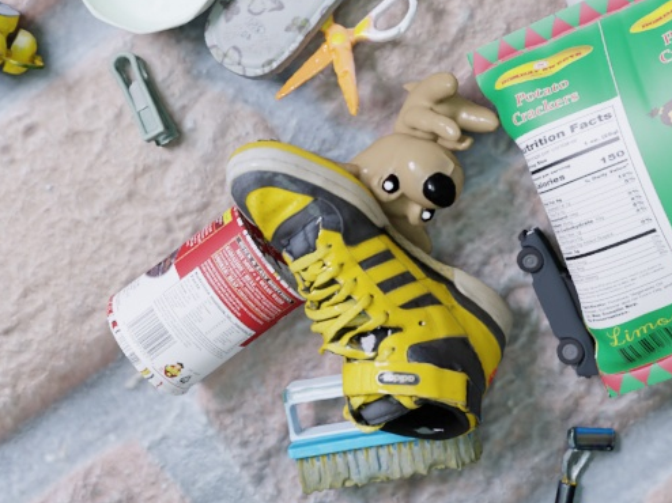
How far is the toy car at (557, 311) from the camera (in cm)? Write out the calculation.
Opposite edges: (526, 229), (590, 376)
Physical size parallel to the image plane ≈ 11.3 cm
Apparent size = √((590 - 526)² + (376 - 229)²) = 160 px
Focal length ≈ 1250 px
Distance = focal length · physical size / apparent size = 1250 · 11.3 / 160 = 88.3 cm
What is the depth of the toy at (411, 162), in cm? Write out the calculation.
Opposite edges: (489, 108), (394, 228)
Physical size parallel to the image plane ≈ 10.6 cm
Apparent size = √((489 - 394)² + (228 - 108)²) = 153 px
Distance = focal length · physical size / apparent size = 1250 · 10.6 / 153 = 86.6 cm
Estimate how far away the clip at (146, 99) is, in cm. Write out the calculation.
Opposite edges: (122, 53), (168, 146)
Physical size parallel to the image plane ≈ 7.6 cm
Apparent size = √((168 - 122)² + (146 - 53)²) = 104 px
Distance = focal length · physical size / apparent size = 1250 · 7.6 / 104 = 91.3 cm
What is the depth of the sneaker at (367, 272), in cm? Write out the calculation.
Opposite edges: (227, 170), (488, 387)
Physical size parallel to the image plane ≈ 22.2 cm
Apparent size = √((488 - 227)² + (387 - 170)²) = 339 px
Distance = focal length · physical size / apparent size = 1250 · 22.2 / 339 = 81.9 cm
